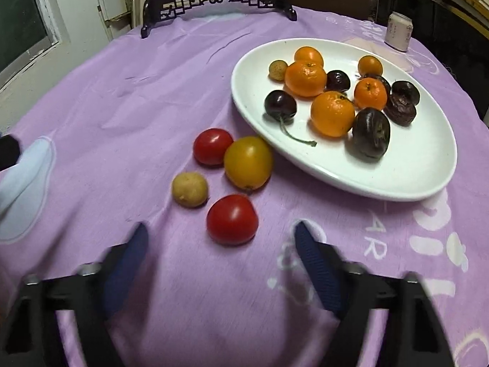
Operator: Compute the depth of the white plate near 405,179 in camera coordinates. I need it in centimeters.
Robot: I'd say 13.9cm.
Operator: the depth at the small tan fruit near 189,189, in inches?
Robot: Maybe 5.8in.
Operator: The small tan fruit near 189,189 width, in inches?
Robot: It measures about 1.0in.
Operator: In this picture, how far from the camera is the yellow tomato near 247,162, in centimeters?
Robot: That's 14.3cm.
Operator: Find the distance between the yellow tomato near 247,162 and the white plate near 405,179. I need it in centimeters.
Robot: The distance is about 13.9cm.
